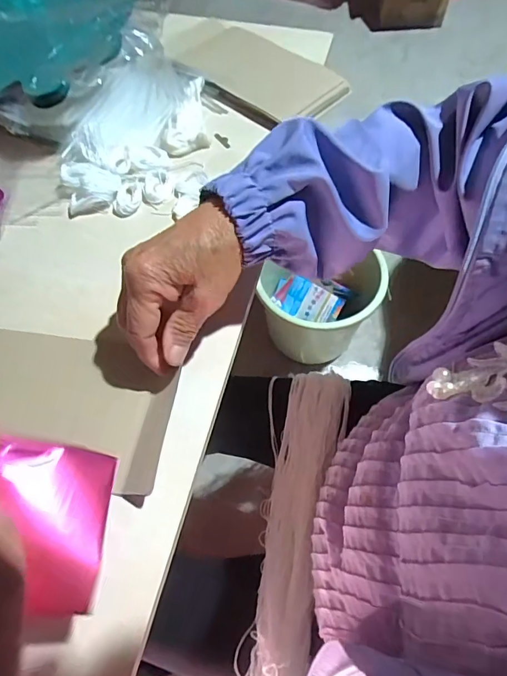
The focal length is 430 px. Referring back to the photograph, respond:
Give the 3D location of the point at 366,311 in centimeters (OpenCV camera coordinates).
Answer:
(25.7, -6.0, 97.5)

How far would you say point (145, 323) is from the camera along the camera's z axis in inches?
11.54

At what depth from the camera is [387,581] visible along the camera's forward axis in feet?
0.953

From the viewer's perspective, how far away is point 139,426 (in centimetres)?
32.4

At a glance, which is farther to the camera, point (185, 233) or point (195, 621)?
point (195, 621)

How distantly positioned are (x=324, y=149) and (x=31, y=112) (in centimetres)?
32.5

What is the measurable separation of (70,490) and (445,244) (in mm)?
335

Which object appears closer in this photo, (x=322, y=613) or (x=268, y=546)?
(x=322, y=613)

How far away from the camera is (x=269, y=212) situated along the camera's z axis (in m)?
0.292

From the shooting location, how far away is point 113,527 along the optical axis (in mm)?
288

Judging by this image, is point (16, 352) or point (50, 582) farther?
point (16, 352)

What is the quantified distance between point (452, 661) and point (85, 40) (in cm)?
59.4

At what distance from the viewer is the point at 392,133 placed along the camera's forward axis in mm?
325

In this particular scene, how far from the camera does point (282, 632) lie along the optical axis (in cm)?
43.9

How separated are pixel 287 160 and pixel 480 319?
0.587ft

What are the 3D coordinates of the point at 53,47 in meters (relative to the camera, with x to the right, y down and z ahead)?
(-0.214, -0.310, 0.458)

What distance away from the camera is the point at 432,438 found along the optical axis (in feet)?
0.871

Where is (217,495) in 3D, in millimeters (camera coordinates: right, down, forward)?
(-89, 391, 1063)

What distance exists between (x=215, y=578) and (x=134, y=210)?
0.438 meters

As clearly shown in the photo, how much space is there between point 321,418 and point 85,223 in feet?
1.176

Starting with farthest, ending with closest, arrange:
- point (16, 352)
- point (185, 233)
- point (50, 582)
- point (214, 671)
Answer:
point (214, 671)
point (16, 352)
point (185, 233)
point (50, 582)

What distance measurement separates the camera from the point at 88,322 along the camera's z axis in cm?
37.0

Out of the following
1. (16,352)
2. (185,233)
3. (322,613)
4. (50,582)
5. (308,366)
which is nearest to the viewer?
(50,582)
